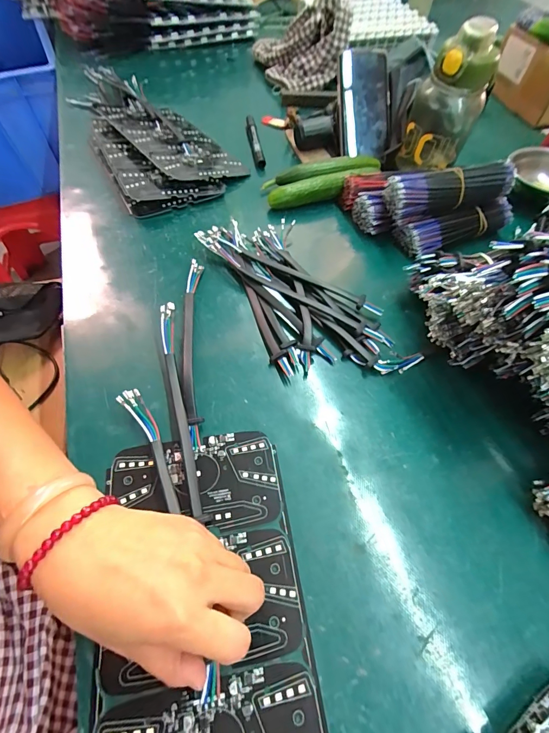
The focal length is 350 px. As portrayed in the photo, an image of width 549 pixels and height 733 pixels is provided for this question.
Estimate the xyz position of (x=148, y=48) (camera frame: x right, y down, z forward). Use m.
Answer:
(-0.266, -0.669, 0.743)

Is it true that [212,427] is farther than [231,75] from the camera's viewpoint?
No

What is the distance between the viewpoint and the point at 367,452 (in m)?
0.31

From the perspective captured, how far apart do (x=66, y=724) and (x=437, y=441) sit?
39.1cm

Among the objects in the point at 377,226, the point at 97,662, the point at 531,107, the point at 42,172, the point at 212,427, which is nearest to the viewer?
the point at 97,662

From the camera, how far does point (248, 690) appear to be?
0.721 ft

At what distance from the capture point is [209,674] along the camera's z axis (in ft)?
0.72

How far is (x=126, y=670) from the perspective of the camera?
22.0 centimetres

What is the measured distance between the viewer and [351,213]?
489 millimetres

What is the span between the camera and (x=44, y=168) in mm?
790

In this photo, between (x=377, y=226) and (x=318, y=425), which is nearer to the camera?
(x=318, y=425)

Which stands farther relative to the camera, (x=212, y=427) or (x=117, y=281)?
(x=117, y=281)

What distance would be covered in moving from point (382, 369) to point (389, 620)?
205 millimetres

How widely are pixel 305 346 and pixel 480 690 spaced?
28.0cm

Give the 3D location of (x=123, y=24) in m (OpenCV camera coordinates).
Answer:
(-0.296, -0.672, 0.694)

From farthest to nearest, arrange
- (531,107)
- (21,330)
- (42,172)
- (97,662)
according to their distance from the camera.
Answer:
(42,172) > (531,107) > (21,330) > (97,662)

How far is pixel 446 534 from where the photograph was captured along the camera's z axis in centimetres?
27.6

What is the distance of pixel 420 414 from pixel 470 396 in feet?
0.20

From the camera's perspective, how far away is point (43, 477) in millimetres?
223

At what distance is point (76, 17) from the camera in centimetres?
68.4

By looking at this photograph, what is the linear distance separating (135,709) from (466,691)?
0.21 meters

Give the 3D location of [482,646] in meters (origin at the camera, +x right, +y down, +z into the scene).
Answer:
(0.142, 0.191, 0.241)

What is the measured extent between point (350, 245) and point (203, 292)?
239mm
